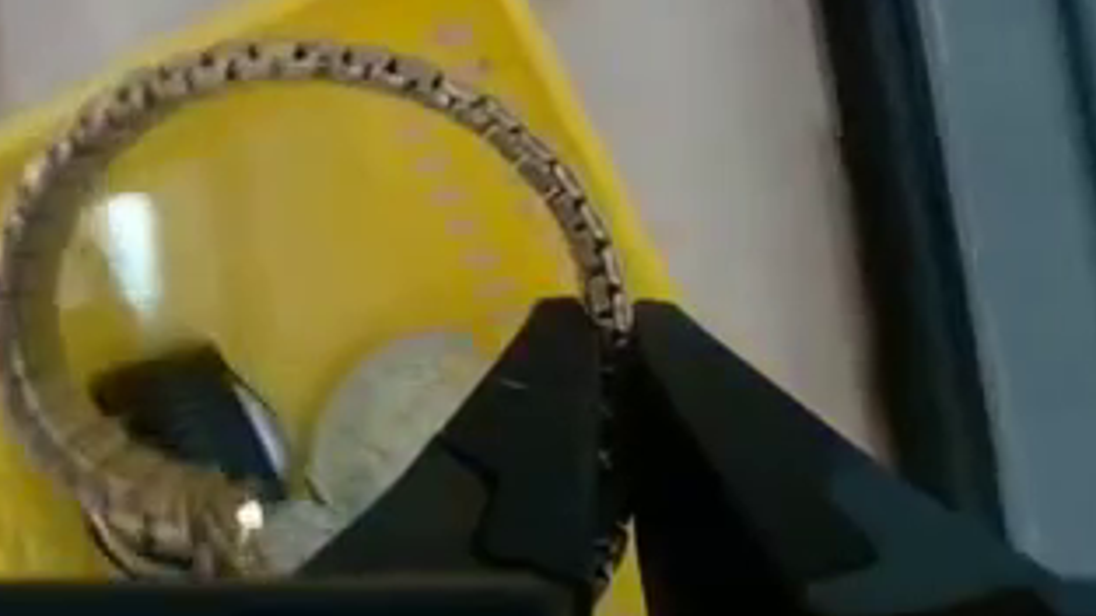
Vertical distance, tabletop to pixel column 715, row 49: 0 cm
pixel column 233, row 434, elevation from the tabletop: 3 cm
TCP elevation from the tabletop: 13 cm
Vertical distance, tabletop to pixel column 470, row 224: 2 cm
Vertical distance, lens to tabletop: 22 cm
